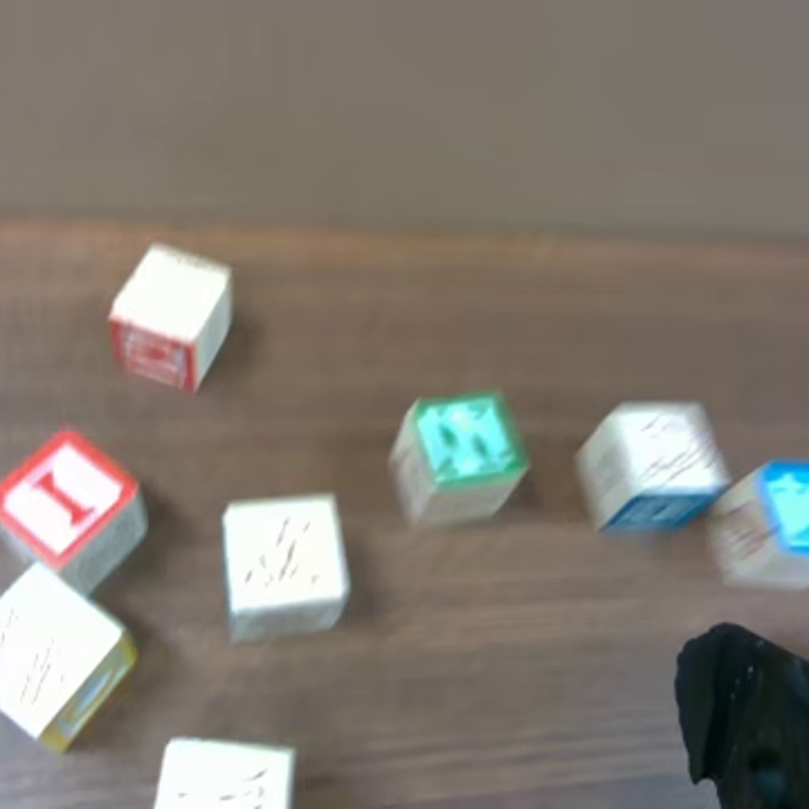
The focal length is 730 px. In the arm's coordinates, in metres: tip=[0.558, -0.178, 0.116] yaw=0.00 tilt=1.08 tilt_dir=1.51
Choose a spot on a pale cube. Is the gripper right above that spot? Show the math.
Pale cube: at (288, 580)
Going straight down, the gripper lands at: (291, 775)
Offset right in the picture ≈ -0.003 m
Offset up in the picture ≈ 0.047 m
Picture right, in the arm's axes = (cos(yaw), sin(yaw)) = (cos(0.00), sin(0.00)) = (1.000, 0.000)
Picture up, in the arm's axes = (-sin(yaw), cos(yaw)) = (0.000, 1.000)
Move = offset right · picture right + offset up · picture up = -0.003 · (1.000, 0.000) + 0.047 · (0.000, 1.000) = (-0.003, 0.047) m
Target = tip + move = (0.558, -0.178) + (-0.003, 0.047) = (0.555, -0.131) m
Distance to move = √((-0.003)² + 0.047²) = 0.047 m
Lined up (within 0.02 m)? 0.047 ≥ 0.02, so no
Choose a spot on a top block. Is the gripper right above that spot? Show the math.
Top block: at (174, 300)
Going straight down, the gripper lands at: (291, 775)
Offset right in the picture ≈ -0.047 m
Offset up in the picture ≈ 0.142 m
Picture right, in the arm's axes = (cos(yaw), sin(yaw)) = (cos(0.00), sin(0.00)) = (1.000, 0.000)
Picture up, in the arm's axes = (-sin(yaw), cos(yaw)) = (0.000, 1.000)
Move = offset right · picture right + offset up · picture up = -0.047 · (1.000, 0.000) + 0.142 · (0.000, 1.000) = (-0.047, 0.142) m
Target = tip + move = (0.558, -0.178) + (-0.047, 0.142) = (0.511, -0.036) m
Distance to move = √((-0.047)² + 0.142²) = 0.150 m
Lined up (within 0.02 m)? 0.150 ≥ 0.02, so no
